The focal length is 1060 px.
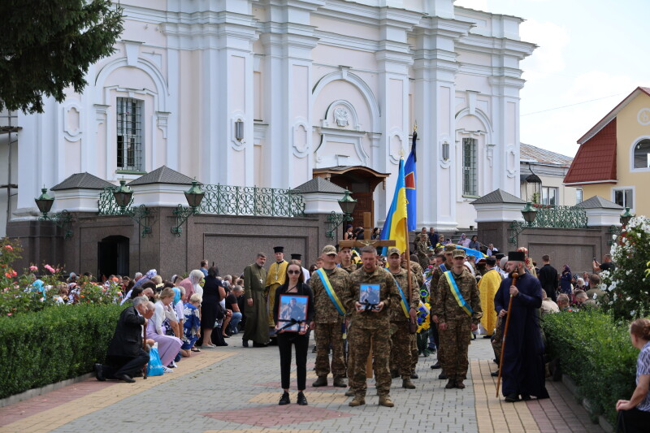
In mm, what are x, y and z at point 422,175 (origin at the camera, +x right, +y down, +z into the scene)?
(3763, -1593, 40719)

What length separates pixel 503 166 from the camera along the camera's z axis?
44.0 m

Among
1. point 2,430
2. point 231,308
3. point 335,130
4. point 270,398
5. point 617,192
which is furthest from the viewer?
point 617,192

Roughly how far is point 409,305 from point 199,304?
627cm

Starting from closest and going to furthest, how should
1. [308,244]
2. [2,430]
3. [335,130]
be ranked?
[2,430], [308,244], [335,130]

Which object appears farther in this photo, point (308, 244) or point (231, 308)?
point (308, 244)

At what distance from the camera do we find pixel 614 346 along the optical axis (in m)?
11.1

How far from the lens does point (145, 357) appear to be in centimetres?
1591

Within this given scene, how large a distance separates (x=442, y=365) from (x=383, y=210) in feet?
77.8

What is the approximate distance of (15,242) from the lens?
19.0 metres

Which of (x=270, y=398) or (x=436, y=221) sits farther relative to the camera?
(x=436, y=221)

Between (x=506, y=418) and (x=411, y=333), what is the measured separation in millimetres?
2971

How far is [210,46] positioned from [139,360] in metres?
19.8

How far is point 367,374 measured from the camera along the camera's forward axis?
51.9 ft

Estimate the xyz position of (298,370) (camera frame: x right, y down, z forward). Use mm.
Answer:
(-334, 1942, 13398)

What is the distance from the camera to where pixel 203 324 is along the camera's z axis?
2128 centimetres

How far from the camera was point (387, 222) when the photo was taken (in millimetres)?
18062

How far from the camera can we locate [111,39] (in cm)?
1673

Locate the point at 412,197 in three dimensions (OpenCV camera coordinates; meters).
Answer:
(1.62, -0.35, 19.70)

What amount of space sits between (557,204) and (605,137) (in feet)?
20.1

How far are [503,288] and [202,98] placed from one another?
21748 millimetres

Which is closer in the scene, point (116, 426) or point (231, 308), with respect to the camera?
point (116, 426)

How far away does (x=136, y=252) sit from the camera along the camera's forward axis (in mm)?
26188
